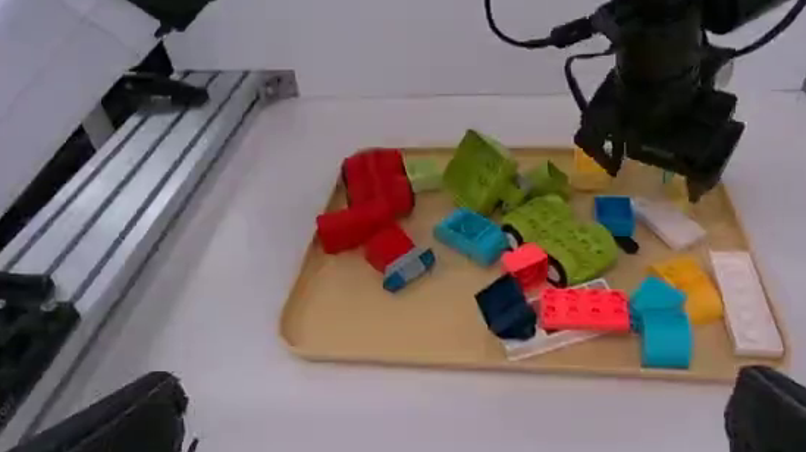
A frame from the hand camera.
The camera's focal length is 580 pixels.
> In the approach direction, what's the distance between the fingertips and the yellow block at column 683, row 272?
12.2 inches.
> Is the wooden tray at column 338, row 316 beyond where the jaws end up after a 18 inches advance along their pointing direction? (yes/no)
No
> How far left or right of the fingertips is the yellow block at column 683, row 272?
That's 7.0 inches to the right.
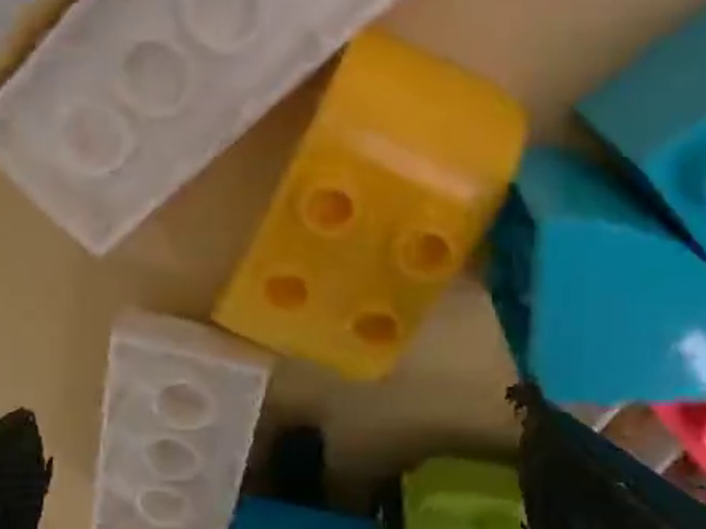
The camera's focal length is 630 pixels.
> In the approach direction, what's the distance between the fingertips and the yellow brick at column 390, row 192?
0.7 inches.
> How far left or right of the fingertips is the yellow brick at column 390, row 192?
That's 0.7 inches to the right.
